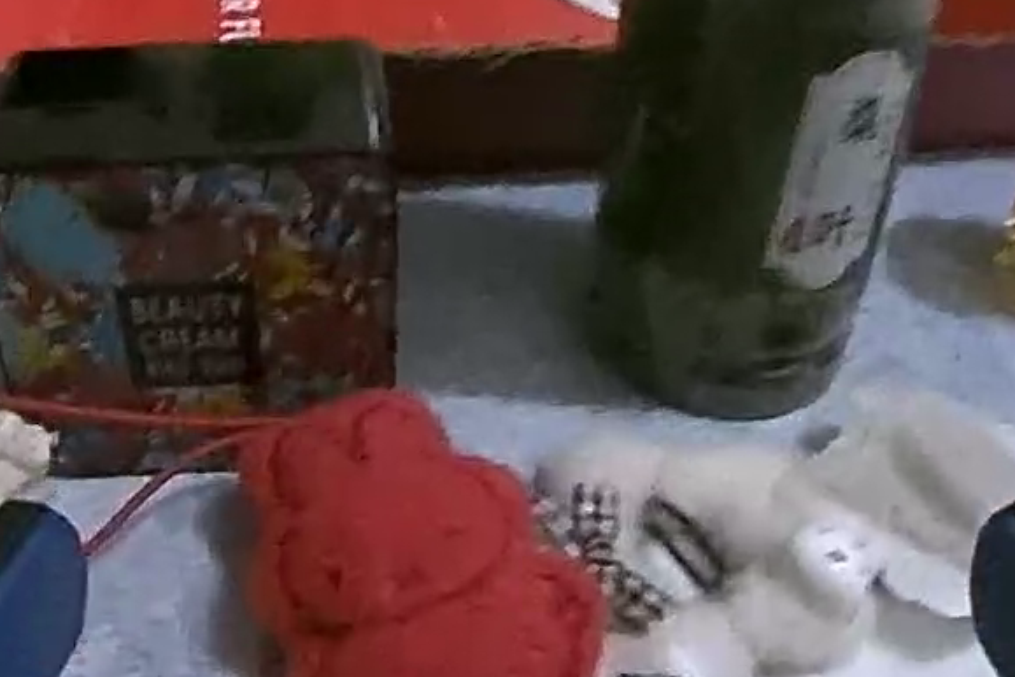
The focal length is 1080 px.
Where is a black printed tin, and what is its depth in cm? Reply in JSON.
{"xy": [181, 248], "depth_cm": 15.8}
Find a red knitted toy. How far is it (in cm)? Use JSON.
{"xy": [418, 616], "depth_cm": 13.3}
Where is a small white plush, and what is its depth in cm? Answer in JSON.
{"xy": [707, 511], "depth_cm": 17.2}
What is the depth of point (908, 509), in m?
0.172
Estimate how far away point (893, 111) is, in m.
0.177
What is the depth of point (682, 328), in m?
0.199
